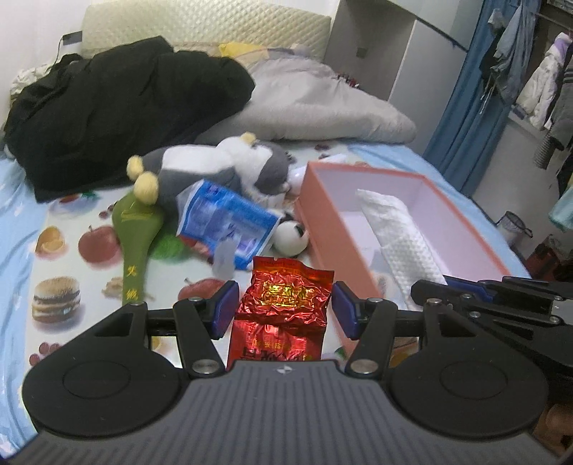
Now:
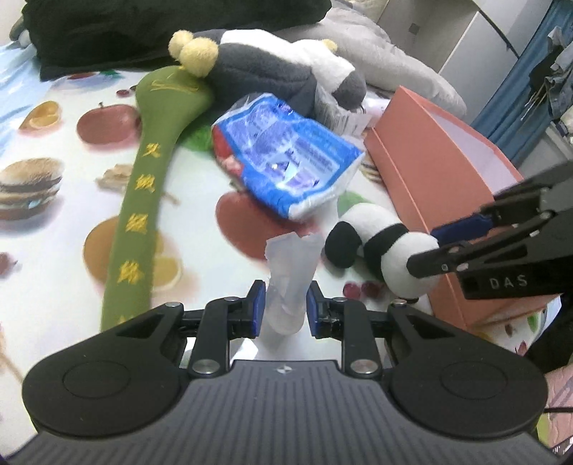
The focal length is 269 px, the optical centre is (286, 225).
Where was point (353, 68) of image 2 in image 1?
[270, 154]
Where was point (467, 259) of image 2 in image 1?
on the gripper
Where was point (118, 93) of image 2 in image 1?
[100, 215]
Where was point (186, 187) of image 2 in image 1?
[157, 288]
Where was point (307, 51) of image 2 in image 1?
[229, 152]
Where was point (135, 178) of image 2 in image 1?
[125, 291]
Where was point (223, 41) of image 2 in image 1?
[162, 167]
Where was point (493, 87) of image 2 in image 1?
[449, 88]
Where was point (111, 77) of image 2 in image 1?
[92, 198]
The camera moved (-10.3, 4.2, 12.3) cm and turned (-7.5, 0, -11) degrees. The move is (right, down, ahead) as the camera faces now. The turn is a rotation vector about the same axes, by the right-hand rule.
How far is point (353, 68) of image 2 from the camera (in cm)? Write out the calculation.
Same point in image 1: (270, 154)
Lens distortion: too large to triangulate
Estimated depth: about 36.5 cm
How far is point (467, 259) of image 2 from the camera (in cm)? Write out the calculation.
Same point in image 1: it moves with the camera, so can't triangulate
Estimated depth: about 12.0 cm
